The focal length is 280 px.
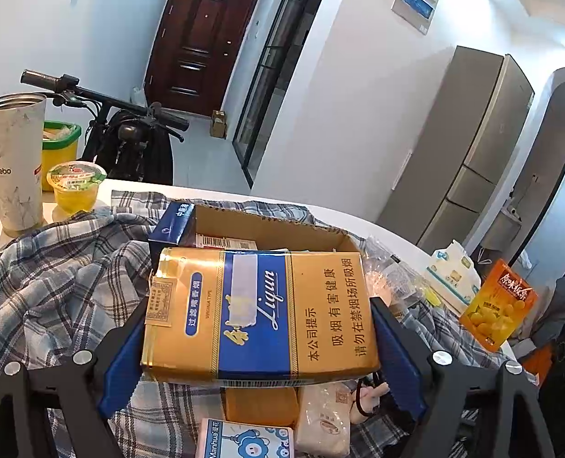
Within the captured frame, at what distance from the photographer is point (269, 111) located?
2.446 metres

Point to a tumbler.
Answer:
(18, 166)

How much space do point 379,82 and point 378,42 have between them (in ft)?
0.853

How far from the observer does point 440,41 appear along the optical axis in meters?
1.353

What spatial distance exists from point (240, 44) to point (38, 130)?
13.024 ft

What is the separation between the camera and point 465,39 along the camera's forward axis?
1354 mm

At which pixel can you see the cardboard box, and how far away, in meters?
(263,225), 0.297 meters

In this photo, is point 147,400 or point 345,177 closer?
point 147,400

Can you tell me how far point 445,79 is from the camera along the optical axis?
4.958ft

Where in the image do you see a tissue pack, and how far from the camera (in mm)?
(245,450), 154 mm

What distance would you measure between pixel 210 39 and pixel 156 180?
3175 millimetres

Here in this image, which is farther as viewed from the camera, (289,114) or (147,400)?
(289,114)

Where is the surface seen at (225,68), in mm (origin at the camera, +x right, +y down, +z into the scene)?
(-771, -2291, 3437)

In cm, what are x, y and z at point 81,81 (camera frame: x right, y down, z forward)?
(-110.4, -82.3, 108.6)

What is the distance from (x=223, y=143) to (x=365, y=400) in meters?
3.220

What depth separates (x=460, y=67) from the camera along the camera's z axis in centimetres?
137.5

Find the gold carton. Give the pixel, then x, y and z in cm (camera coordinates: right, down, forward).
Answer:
(259,317), at (-0.8, 3.2, 9.7)

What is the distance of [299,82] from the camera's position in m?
1.498

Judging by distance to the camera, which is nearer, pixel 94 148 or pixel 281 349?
pixel 281 349

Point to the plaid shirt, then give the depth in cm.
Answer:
(36, 303), 17.0 cm

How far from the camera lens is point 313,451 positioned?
176 mm

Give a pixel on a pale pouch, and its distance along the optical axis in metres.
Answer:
(324, 421), 0.197 metres

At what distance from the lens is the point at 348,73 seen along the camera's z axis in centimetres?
139.3
